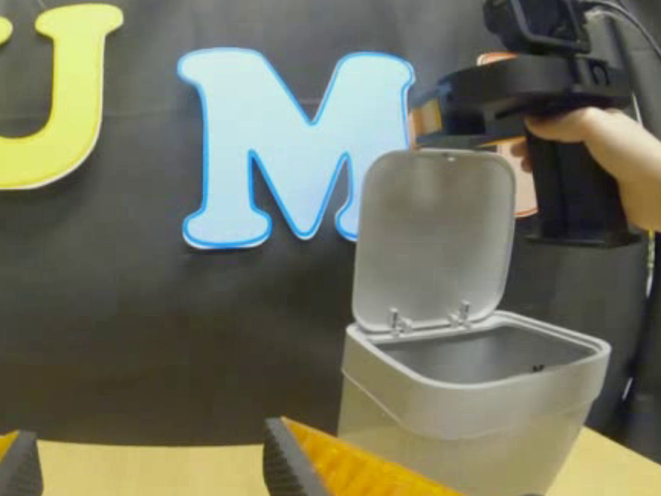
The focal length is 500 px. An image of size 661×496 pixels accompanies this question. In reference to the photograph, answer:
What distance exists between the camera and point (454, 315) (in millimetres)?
602

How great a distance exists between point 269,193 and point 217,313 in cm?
22.4

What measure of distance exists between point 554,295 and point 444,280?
49.9cm

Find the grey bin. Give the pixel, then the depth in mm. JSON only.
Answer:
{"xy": [470, 397], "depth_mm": 352}

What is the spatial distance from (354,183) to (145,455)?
0.595m

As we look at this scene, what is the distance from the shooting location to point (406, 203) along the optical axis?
54.5 centimetres

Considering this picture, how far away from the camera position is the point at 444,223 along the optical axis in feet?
1.880

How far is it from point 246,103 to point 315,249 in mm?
279

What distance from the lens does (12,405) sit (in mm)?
633

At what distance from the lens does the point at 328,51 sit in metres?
0.768

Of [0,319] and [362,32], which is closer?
[0,319]

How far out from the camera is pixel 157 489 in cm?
59.4

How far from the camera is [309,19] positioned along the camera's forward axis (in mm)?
757

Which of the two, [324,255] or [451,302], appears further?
[324,255]

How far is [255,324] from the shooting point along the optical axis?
2.444 ft

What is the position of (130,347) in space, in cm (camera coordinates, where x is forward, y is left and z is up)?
(68.8, 29.6, -17.8)

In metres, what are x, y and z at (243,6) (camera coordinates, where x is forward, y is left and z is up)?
(0.722, 0.114, 0.456)
